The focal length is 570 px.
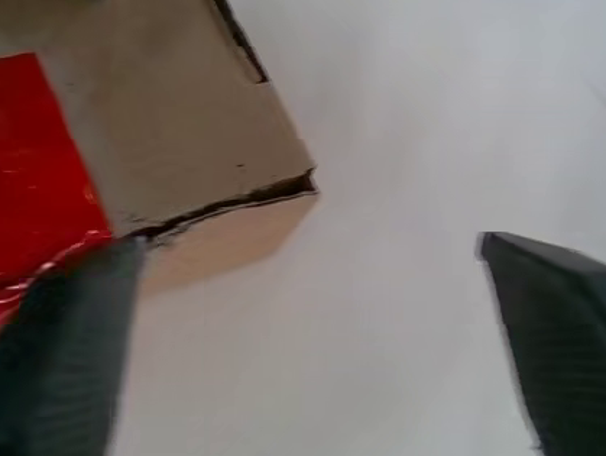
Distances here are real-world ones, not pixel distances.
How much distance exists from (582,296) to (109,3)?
0.449ft

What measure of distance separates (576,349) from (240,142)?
92mm

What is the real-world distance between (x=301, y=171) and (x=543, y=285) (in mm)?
72

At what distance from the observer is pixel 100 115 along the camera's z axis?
0.137m

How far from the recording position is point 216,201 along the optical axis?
0.133m

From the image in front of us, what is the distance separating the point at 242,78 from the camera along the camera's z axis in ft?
0.489

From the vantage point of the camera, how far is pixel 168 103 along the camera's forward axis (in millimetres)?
142

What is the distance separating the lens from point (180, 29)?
0.152 metres

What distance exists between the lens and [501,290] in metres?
0.096

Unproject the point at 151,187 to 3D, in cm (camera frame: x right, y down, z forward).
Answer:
(-3.6, -1.0, 13.2)

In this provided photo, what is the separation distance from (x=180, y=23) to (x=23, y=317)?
10.9cm

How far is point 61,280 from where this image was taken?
75 mm

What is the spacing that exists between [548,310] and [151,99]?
0.105 metres

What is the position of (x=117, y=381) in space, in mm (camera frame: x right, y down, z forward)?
(-27, 22, 82)

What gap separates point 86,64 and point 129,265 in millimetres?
77

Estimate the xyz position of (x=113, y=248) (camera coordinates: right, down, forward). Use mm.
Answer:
(-30, 3, 90)

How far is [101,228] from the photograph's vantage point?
0.414 ft

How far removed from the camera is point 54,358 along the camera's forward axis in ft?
0.201
